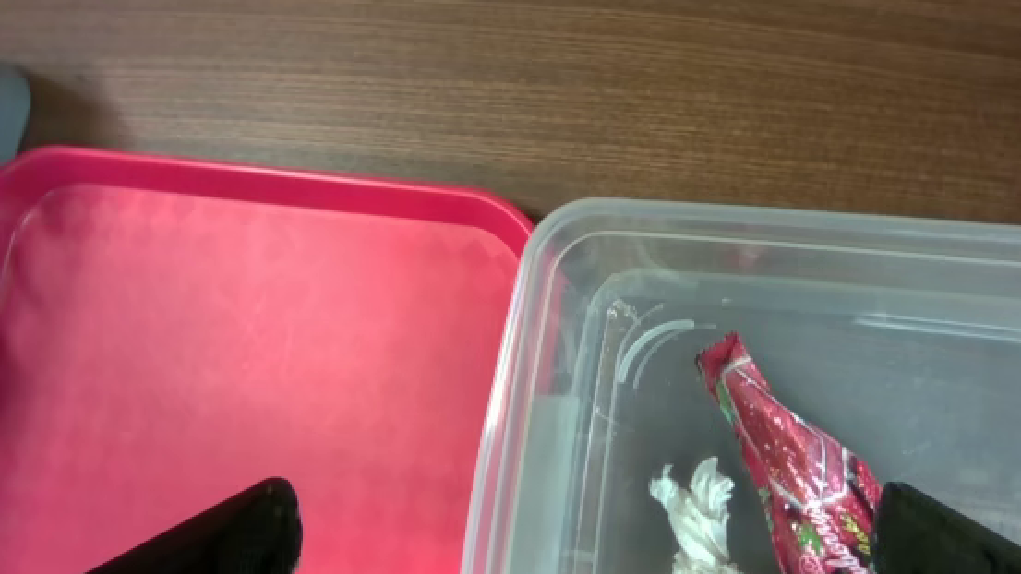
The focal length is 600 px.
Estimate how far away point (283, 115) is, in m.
0.291
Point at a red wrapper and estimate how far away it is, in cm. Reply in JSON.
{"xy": [818, 486], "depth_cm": 21.3}
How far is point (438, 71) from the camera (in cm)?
28.4
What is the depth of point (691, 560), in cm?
20.6
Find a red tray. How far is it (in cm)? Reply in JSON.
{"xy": [252, 310], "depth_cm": 27.4}
